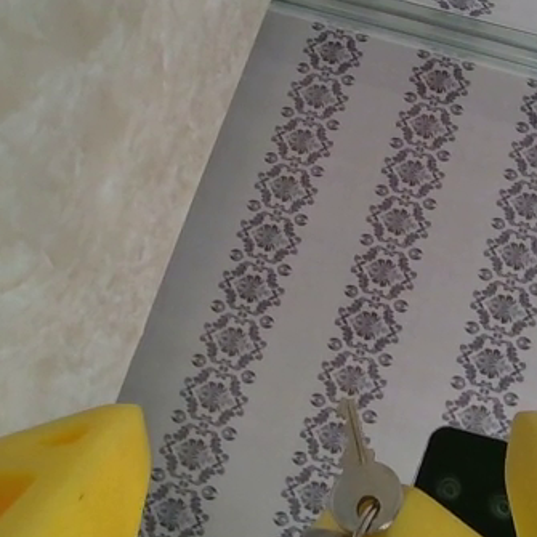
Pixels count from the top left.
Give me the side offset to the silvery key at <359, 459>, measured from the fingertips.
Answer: Right 0.6 cm
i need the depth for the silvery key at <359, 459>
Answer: Approx. 12.5 cm
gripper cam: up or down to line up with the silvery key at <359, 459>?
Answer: Down
